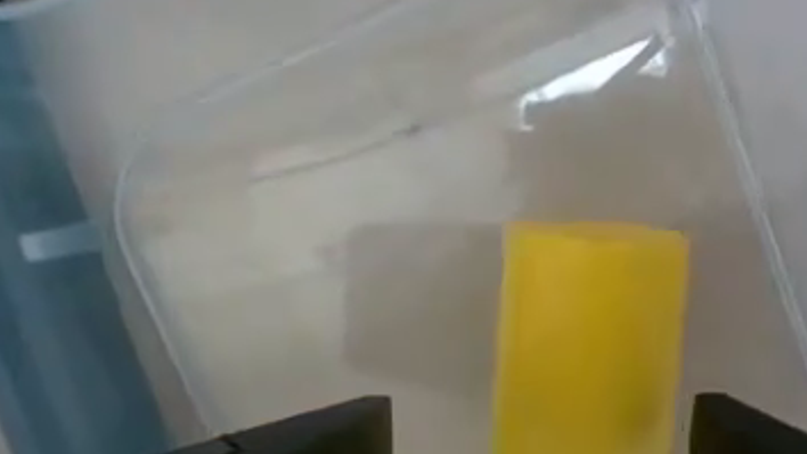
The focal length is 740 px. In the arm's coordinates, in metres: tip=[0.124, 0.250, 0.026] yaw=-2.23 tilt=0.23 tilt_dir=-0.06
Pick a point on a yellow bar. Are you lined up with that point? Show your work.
Yellow bar: pixel (587, 414)
Going straight down, the gripper lands at: (542, 416)
Error right in the image ~ 0.007 m
Error up in the image ~ 0.001 m
Image right, in the arm's axes = (cos(yaw), sin(yaw)) = (cos(-2.23), sin(-2.23)) = (-0.612, -0.790)
Image up, in the arm's axes = (-sin(yaw), cos(yaw)) = (0.790, -0.612)
Move = error right * image right + error up * image up = 0.007 * (-0.612, -0.790) + 0.001 * (0.790, -0.612) = (-0.003, -0.006) m
Target = tip + move = (0.124, 0.250) + (-0.003, -0.006) = (0.121, 0.244) m
Length of the move = sqrt((-0.003)**2 + (-0.006)**2) = 0.007 m
Lined up (within 0.02 m)? 0.007 < 0.02, so yes
